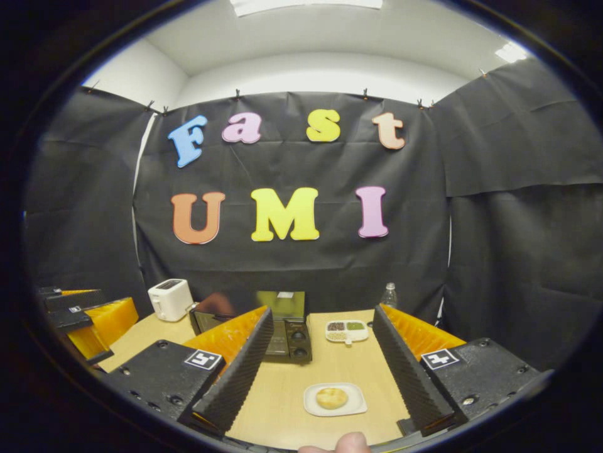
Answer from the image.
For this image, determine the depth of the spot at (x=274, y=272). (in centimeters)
106.4 cm
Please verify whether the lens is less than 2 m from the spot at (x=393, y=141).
Yes
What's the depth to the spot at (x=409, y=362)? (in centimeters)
6.3 cm
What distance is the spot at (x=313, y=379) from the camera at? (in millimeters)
414 mm
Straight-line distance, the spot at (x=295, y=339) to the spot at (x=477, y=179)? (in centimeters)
114.7 cm
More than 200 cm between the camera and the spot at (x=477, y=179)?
No
